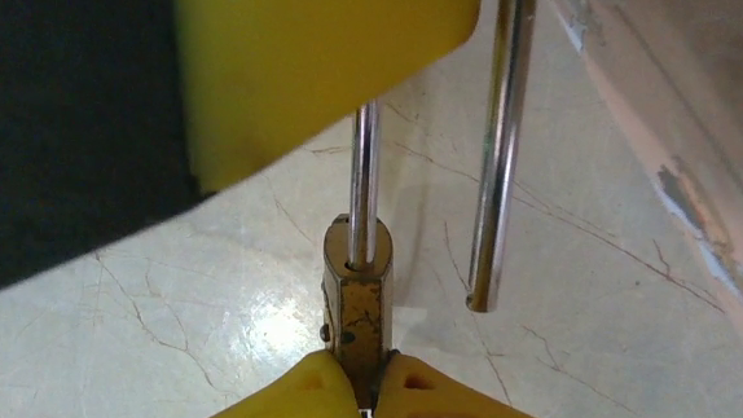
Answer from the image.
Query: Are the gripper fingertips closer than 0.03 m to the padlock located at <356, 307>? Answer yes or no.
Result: Yes
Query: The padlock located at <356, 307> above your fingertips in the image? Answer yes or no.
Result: Yes
